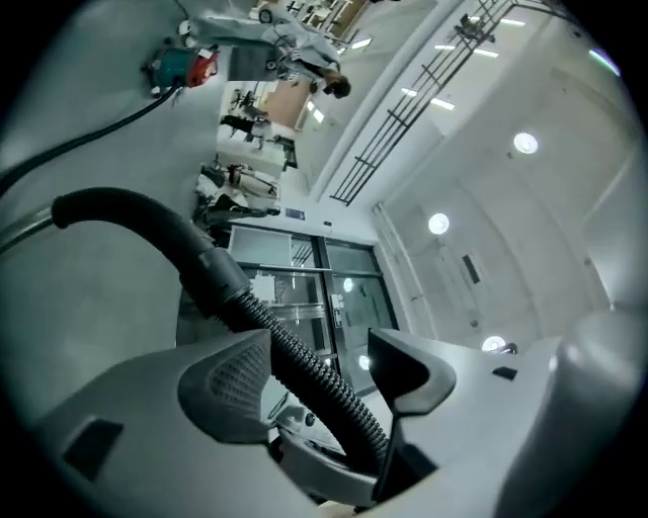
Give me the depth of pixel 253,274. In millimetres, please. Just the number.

2656

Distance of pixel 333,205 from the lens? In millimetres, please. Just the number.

4265

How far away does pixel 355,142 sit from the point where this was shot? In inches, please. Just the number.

106.2

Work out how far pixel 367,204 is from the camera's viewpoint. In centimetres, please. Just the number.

472.5

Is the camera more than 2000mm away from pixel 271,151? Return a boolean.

True

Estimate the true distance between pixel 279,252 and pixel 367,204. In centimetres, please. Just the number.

322.6

